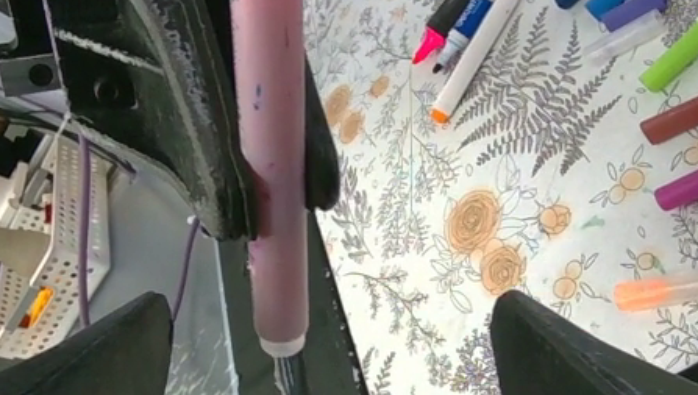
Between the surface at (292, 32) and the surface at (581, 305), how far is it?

~260 millimetres

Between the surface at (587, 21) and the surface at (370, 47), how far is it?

~213 millimetres

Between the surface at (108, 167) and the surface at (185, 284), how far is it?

~443 millimetres

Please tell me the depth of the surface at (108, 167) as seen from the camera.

~1034 millimetres

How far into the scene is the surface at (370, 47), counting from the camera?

~563 millimetres

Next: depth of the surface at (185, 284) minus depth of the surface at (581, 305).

~345 millimetres

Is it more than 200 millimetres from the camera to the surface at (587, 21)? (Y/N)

Y

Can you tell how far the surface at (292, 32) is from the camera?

~101 millimetres

